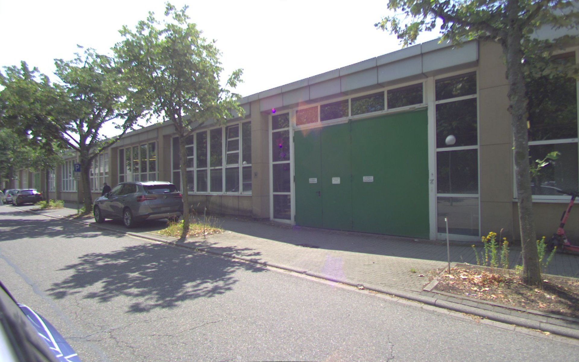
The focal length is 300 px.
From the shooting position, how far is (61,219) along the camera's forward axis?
14.9 m

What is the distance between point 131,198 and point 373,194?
830cm

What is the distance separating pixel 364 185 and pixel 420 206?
1703mm

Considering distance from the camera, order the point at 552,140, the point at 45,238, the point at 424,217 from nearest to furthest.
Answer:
the point at 552,140, the point at 424,217, the point at 45,238

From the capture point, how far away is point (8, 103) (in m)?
13.3

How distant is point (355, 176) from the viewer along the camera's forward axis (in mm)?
9353

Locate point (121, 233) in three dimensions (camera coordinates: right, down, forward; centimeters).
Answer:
(-546, 173, 1006)

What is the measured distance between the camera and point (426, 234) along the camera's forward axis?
26.2ft

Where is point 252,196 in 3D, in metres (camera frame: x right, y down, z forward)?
(-1.33, 0.67, 12.18)

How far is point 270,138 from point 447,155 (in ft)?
20.6

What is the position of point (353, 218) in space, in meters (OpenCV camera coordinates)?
(2.13, 1.16, 9.38)

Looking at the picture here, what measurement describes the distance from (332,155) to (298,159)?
141 centimetres

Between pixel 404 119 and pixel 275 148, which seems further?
pixel 275 148

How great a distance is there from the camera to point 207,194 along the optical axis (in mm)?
14557

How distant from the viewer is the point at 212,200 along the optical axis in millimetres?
14028

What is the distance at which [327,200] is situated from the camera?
10.0 meters

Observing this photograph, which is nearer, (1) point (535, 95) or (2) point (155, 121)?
(1) point (535, 95)

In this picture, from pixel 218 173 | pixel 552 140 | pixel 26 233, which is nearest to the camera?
pixel 552 140

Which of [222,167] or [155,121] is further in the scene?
[222,167]

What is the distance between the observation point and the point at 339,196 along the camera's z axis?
31.9ft

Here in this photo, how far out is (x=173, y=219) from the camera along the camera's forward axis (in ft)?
38.9

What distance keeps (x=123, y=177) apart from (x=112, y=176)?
1.28 meters

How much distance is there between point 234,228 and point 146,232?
2836mm
